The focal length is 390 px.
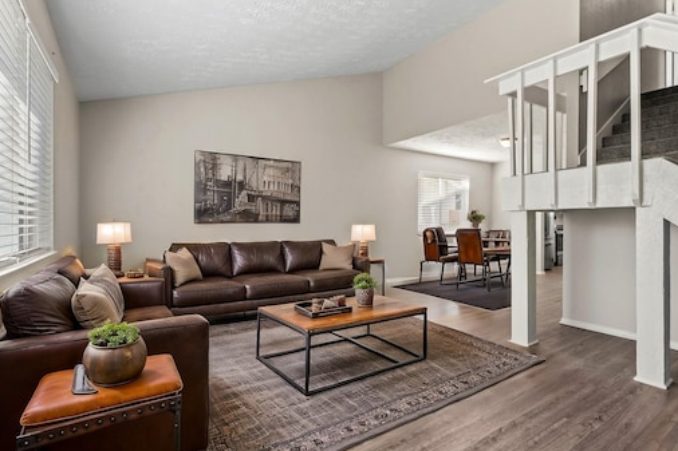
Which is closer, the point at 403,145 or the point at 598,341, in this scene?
the point at 598,341

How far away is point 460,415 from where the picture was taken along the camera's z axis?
7.01 feet

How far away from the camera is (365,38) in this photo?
4536 mm

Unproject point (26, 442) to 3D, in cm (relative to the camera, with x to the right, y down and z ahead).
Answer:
(-94, 65, 127)

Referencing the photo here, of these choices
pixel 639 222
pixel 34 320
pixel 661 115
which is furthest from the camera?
pixel 661 115

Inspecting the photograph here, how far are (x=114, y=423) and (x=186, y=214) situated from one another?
396 centimetres

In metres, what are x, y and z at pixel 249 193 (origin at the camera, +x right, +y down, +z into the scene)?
(-1.18, -0.43, 5.44)

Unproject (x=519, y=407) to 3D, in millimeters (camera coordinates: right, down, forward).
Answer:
(1055, 1063, 2193)

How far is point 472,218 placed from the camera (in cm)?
742

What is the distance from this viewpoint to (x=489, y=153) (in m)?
7.08

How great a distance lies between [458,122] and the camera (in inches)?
201

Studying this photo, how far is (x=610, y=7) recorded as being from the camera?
421cm

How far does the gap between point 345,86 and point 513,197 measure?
3.77 metres

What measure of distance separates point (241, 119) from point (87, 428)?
4528 mm

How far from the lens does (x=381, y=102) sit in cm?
659

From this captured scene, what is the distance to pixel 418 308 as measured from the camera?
2982mm

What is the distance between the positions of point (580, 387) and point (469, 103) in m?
3.65

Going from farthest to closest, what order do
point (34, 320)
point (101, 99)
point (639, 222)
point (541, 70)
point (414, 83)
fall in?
point (414, 83) > point (101, 99) > point (541, 70) > point (639, 222) > point (34, 320)

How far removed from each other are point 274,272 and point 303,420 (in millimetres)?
3085

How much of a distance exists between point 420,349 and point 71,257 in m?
2.77

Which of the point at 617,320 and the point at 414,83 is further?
the point at 414,83

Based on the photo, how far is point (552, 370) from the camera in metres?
2.73

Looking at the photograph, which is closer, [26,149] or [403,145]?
[26,149]
